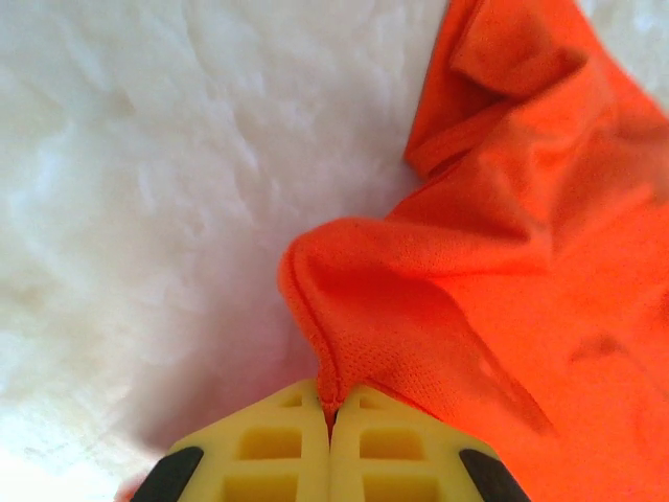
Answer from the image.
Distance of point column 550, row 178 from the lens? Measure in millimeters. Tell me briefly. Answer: About 198 millimeters from the camera.
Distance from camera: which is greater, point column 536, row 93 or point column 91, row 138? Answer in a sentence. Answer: Point column 536, row 93 sits farther back.
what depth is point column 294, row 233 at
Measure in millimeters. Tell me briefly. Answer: Approximately 195 millimeters.
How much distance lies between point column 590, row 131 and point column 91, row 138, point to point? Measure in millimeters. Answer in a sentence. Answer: It's about 239 millimeters.
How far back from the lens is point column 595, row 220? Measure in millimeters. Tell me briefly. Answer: Around 199 millimeters.
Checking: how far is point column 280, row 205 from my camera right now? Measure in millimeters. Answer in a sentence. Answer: It's roughly 191 millimeters from the lens.
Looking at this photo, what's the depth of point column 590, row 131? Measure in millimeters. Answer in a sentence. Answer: Its depth is about 215 millimeters.
